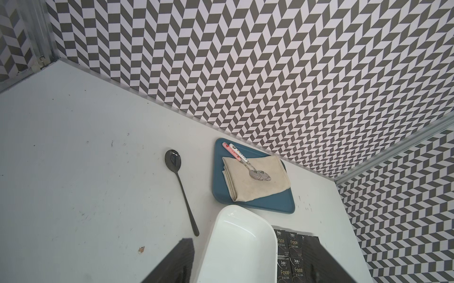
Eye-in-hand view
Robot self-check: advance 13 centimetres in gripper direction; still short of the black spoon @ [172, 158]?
yes
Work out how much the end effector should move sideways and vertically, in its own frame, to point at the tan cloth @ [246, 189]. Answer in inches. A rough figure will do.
Shift 1 inch right and 9 inches down.
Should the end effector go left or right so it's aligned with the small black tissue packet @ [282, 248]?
Right, that's it.
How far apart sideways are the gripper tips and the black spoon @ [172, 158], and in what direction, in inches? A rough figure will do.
About 7 inches left.
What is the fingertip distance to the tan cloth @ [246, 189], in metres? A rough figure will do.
approx 0.39 metres
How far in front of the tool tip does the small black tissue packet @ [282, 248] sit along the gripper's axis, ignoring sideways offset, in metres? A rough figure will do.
0.21 metres from the fingertips.
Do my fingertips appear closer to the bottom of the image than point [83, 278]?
No.
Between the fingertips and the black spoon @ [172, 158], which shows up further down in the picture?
In the picture, the fingertips appear further down.
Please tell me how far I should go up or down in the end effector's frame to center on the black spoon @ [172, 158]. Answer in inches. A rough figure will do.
It's 5 inches down.
